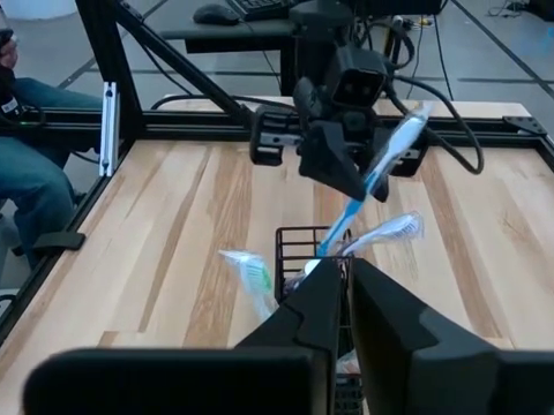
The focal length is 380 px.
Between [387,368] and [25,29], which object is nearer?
[387,368]

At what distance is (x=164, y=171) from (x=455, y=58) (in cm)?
347.4

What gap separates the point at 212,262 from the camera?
479 mm

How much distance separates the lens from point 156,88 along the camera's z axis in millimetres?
2612

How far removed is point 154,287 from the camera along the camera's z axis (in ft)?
1.48

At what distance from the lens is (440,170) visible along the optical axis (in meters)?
0.60

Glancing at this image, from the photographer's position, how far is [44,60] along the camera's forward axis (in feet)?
10.19

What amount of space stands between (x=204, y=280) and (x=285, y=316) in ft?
1.32

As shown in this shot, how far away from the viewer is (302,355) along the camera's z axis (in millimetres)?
35

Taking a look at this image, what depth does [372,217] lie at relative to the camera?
52.7 cm

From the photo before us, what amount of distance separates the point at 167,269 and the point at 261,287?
10.75 inches

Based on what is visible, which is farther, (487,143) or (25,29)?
(25,29)

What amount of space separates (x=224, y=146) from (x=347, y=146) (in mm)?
355

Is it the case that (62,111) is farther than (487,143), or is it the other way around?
(62,111)

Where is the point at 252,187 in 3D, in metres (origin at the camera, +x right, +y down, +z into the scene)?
(-0.037, -0.031, 0.587)

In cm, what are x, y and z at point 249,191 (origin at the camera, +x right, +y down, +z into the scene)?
(-4.0, -2.4, 57.7)

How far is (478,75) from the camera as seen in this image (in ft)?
9.88
